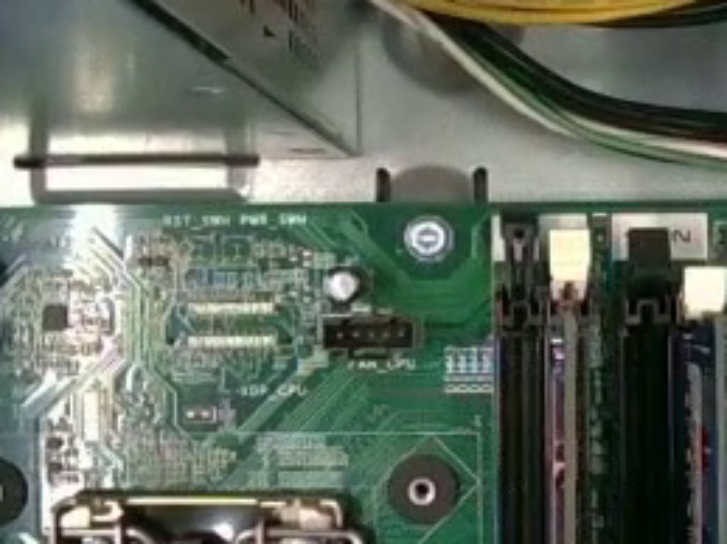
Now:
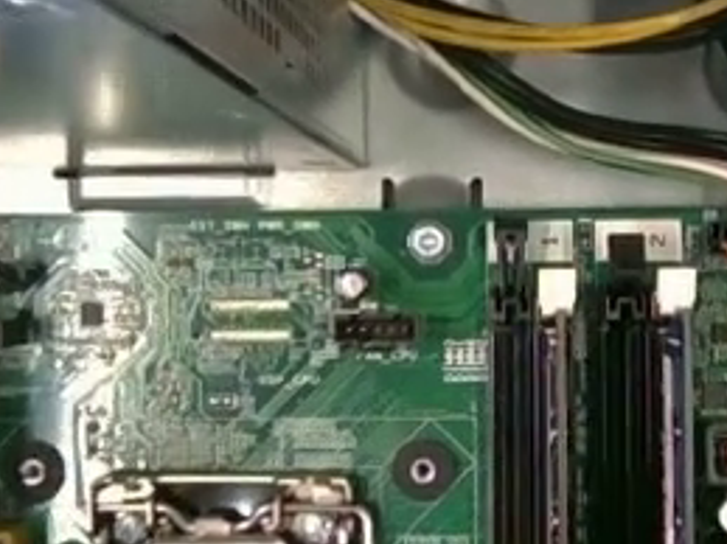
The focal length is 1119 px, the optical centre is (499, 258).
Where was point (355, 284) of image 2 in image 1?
[346, 285]
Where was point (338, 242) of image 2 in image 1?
[327, 238]
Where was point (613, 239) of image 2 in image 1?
[632, 235]
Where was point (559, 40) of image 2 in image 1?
[573, 12]
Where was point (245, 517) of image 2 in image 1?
[225, 542]
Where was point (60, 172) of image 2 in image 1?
[21, 161]
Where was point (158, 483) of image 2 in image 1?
[128, 505]
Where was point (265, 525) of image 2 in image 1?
out of view
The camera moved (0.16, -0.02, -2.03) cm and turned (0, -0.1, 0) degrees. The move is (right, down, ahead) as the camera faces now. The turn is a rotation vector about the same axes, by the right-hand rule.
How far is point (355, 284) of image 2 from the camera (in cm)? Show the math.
Match in image 1: (346, 285)
Lens distortion: small
Without the rotation = (346, 285) rotated by (0, 0.1, 0) degrees = (348, 285)
Parallax in x = 348 - 355 = -7 px, too small to triangulate
Depth ≈ 20.8 cm
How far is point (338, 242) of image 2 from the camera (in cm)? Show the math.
Match in image 1: (327, 238)
Lens distortion: small
Without the rotation = (327, 238) rotated by (0, 0.1, 0) degrees = (329, 238)
Parallax in x = 329 - 338 = -9 px, too small to triangulate
Depth ≈ 21.3 cm
